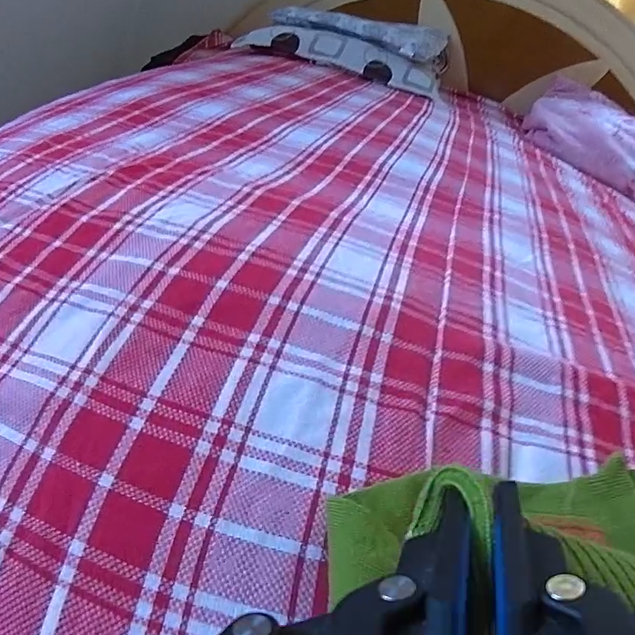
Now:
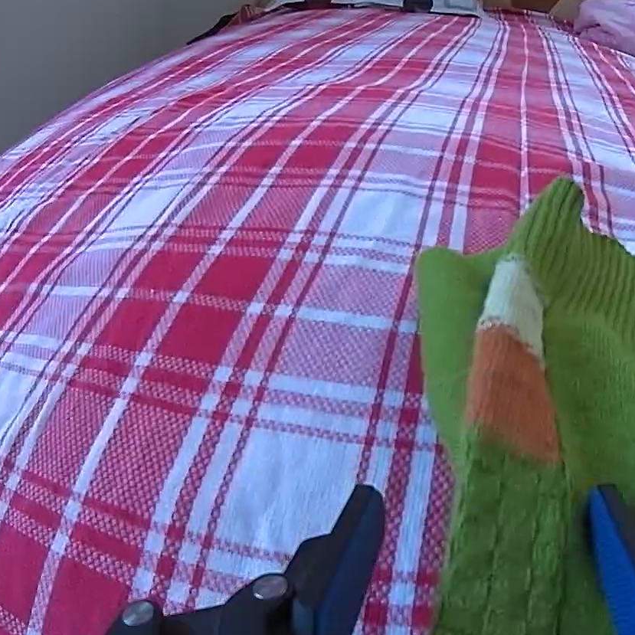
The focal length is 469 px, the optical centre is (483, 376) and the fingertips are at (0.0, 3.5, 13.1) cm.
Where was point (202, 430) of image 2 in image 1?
out of view
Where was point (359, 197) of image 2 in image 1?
[276, 381]
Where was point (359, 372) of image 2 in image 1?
[272, 598]
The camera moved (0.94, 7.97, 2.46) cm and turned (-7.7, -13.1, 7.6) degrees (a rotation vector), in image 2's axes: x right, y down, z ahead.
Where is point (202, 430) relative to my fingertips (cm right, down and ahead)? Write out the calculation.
Same point in image 1: out of view, so can't triangulate
Depth ≈ 14.2 cm
Right of the camera ≈ -9.8 cm
Down from the camera ≈ 1.9 cm
From the fingertips = (right, down, depth) − fingertips = (-9.8, 1.9, 14.2) − (0.0, 3.5, 13.1) = (-9.8, -1.6, 1.1) cm
Between the fingers? no
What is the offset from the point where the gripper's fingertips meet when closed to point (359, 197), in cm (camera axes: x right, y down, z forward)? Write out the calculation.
Same point in image 1: (276, 381)
Lens distortion: too large to triangulate
Depth ≈ 24.5 cm
Right of the camera ≈ -7.0 cm
Down from the camera ≈ -10.1 cm
From the fingertips = (right, down, depth) − fingertips = (-7.0, -10.1, 24.5) − (0.0, 3.5, 13.1) = (-7.0, -13.6, 11.4) cm
Between the fingers? no
